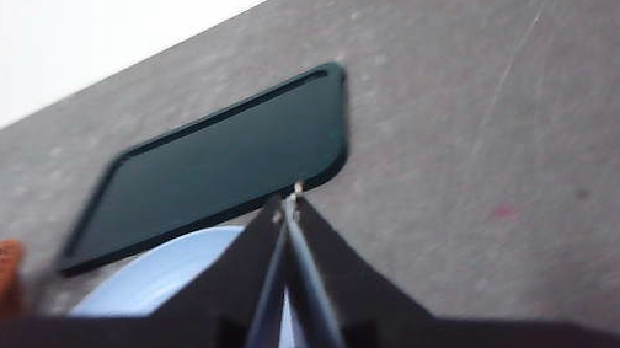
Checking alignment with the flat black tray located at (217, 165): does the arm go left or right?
left
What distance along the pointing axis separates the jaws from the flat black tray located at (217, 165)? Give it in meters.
0.311
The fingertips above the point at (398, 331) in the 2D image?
yes
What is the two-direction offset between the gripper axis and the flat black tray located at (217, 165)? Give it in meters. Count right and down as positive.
[-0.060, 0.145]
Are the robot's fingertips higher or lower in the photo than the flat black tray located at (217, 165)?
lower
